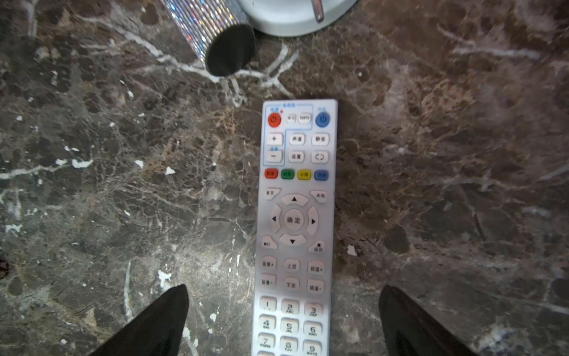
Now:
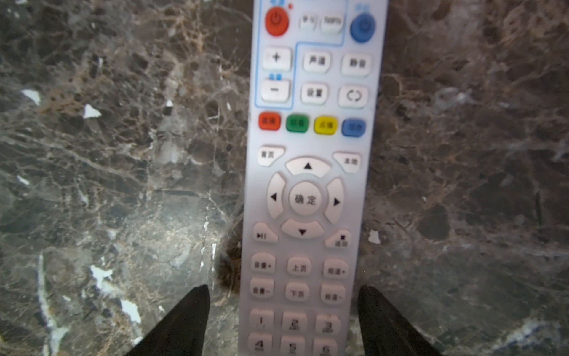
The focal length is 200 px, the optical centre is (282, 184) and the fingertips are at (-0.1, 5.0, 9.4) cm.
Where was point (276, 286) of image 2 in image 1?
[277, 279]
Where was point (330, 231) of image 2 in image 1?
[311, 241]
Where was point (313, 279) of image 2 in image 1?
[301, 274]
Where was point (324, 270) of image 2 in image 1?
[308, 268]
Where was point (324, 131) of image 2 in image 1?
[303, 178]
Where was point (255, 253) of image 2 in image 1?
[263, 256]
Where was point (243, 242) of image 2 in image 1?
[255, 249]
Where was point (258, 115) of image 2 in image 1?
[264, 170]
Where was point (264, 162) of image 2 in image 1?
[268, 197]
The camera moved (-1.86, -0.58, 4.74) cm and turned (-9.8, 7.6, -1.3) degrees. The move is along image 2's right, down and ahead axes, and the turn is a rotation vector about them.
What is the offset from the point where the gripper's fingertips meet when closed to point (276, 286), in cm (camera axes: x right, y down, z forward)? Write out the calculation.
Same point in image 1: (277, 279)
Lens distortion: small
Corrected for the turn = (277, 279) rotated by (9.8, -7.6, 1.3) degrees = (250, 240)
Parallax in y = 240 - 286 = -46 px
Pixels from centre = 240 - 184 = 56 px
Depth = (focal length * move down - pixels from centre * move ahead) / parallax = (200 * (-0.58) - 56 * 4.74) / (-46) = (-116 - 265.44) / (-46) = -381.44 / (-46) = 8.3 cm
Right of the camera: about -0.2 cm
Down from the camera: about 4.0 cm
Offset = (right, down, depth) - fingertips = (-0.2, 4.0, 8.3) - (-0.1, 5.0, 9.4) = (-0.1, -1.0, -1.1) cm
Would closing now pinch that exact spot? maybe
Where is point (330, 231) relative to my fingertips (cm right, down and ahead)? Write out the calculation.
Same point in image 1: (311, 241)
Lens distortion: small
Corrected for the turn = (311, 241) rotated by (9.8, -7.6, 1.3) degrees = (283, 205)
Parallax in x = 283 - 330 = -47 px
Pixels from centre = 283 - 282 = 1 px
Depth = (focal length * move right - pixels from centre * move ahead) / parallax = (200 * (-1.86) - 1 * 4.74) / (-47) = (-372 - 4.74) / (-47) = -376.74 / (-47) = 8.0 cm
Right of the camera = (x - centre x) * depth / focal length = (330 - 282) * 8.0 / 200 = 1.9 cm
Down from the camera = (y - centre y) * depth / focal length = (231 - 184) * 8.0 / 200 = 1.9 cm
Offset = (right, down, depth) - fingertips = (1.9, 1.9, 8.0) - (-0.1, 5.0, 9.4) = (2.0, -3.1, -1.4) cm
Would closing now pinch that exact spot? no
